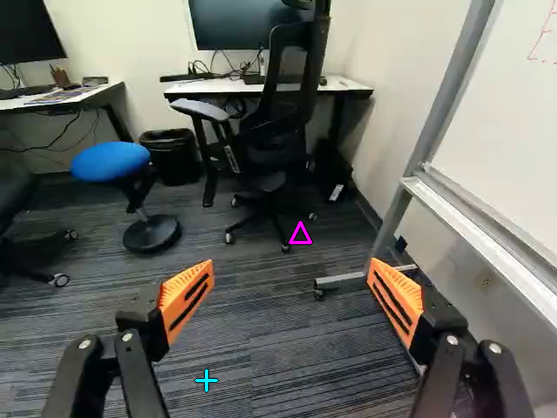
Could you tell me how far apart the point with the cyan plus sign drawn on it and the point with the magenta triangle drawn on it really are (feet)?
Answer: approx. 3.0 feet
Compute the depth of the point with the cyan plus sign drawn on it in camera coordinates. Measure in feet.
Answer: approx. 2.6 feet
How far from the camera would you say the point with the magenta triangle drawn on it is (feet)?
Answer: approx. 4.6 feet
